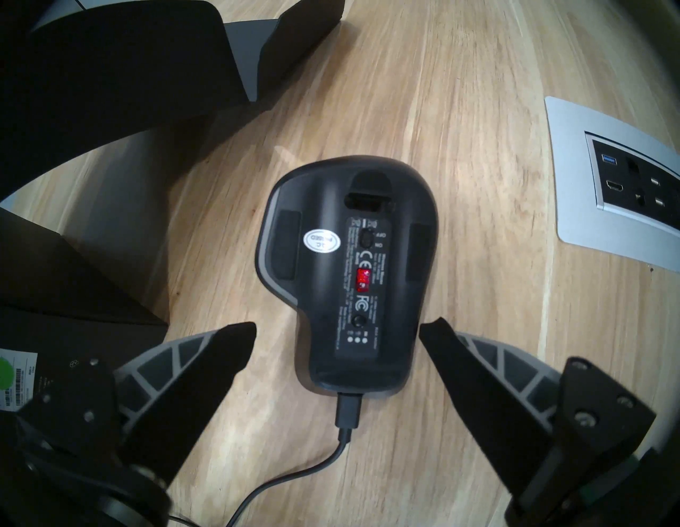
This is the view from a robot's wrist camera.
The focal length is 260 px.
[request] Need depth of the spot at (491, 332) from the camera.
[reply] about 13.2 centimetres
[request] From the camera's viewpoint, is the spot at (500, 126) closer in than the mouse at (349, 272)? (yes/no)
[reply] no
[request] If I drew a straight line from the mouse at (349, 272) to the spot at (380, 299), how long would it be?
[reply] about 1.8 centimetres
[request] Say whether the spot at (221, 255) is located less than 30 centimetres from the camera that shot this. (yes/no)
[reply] yes
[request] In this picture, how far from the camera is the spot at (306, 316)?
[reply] about 11.2 centimetres
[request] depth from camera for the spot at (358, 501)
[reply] about 12.1 centimetres
